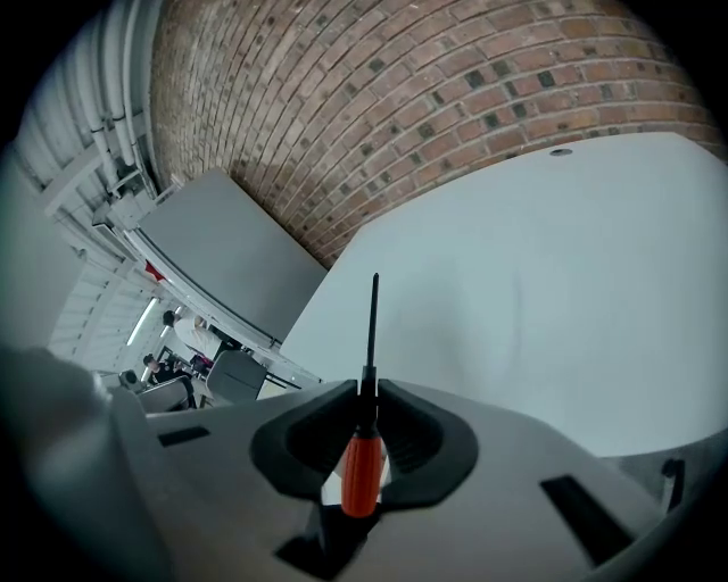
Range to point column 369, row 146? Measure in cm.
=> 45.3 centimeters.
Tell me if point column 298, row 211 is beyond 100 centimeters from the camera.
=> No.
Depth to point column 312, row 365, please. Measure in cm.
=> 31.2 centimeters.
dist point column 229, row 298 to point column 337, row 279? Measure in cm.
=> 52.6 centimeters.
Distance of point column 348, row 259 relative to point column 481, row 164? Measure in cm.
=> 51.7 centimeters.
